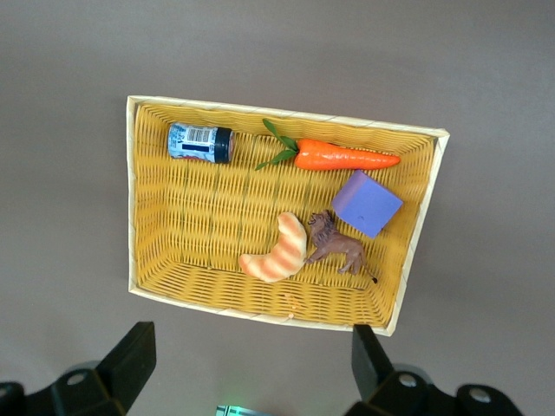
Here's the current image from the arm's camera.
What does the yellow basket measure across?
Looks like 37.8 centimeters.

